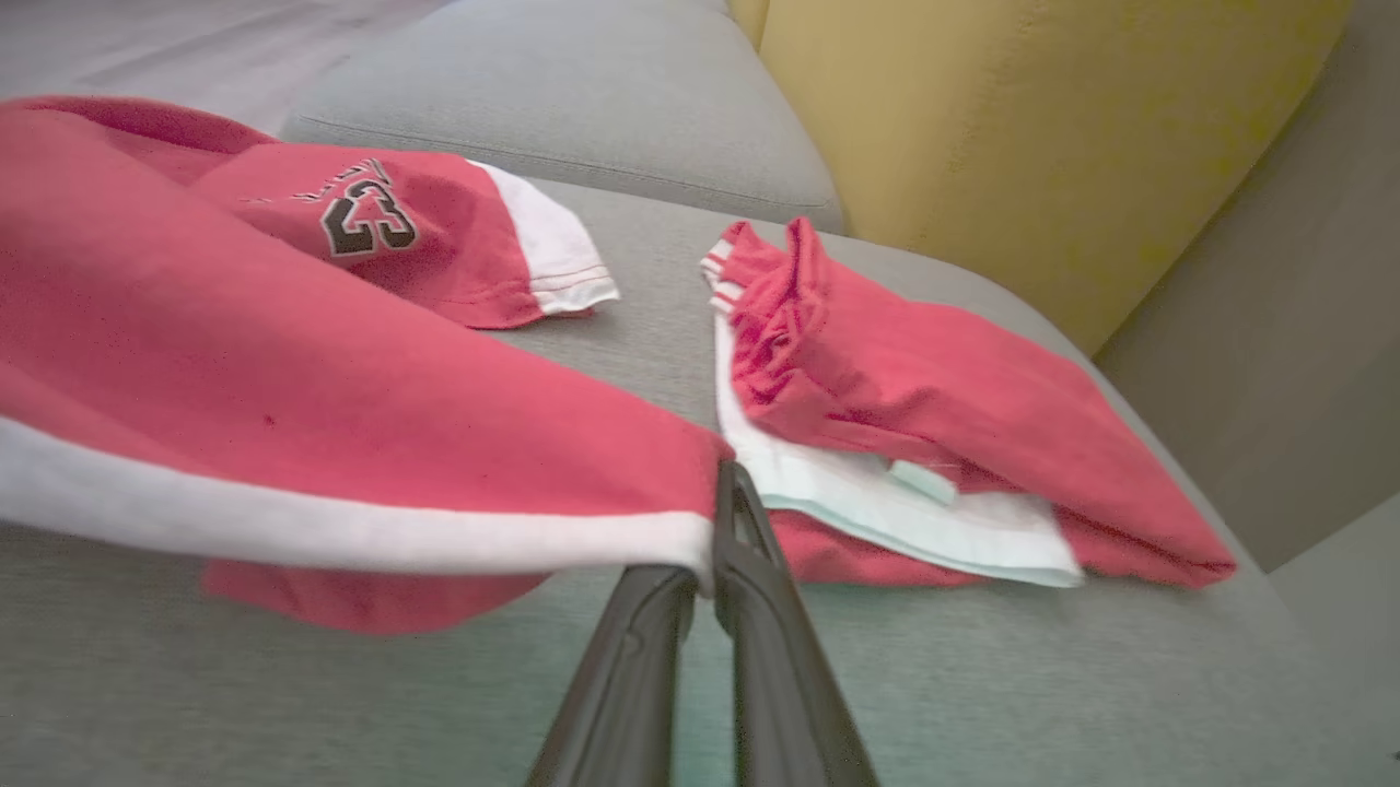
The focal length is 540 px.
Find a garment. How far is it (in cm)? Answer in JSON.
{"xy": [887, 375], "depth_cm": 19.1}
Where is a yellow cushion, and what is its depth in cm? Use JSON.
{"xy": [1042, 132], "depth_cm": 43.9}
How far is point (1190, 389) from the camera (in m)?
0.523
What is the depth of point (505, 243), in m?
0.215
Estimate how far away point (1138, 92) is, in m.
0.414
